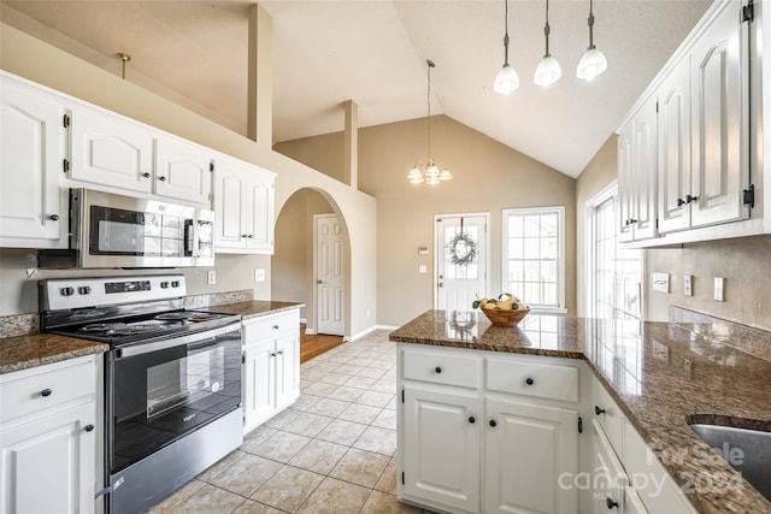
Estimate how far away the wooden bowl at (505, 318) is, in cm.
186.2
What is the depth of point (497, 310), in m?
1.859
